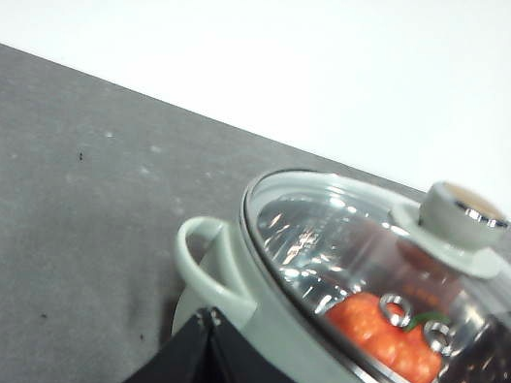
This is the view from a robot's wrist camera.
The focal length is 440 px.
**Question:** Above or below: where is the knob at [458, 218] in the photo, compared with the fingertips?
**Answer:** The knob at [458, 218] appears above the fingertips in the photo.

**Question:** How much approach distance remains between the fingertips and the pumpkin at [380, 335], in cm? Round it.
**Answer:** Still 13 centimetres.

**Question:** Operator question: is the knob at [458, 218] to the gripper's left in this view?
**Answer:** No.

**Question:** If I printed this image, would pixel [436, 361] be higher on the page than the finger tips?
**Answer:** No.

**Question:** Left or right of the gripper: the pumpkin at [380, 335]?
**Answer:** Confirmed: right.

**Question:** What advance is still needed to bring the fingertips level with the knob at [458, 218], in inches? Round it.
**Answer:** About 5 inches.

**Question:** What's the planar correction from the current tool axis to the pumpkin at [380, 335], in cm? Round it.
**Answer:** You'd move 11 centimetres to the right and 9 centimetres down.

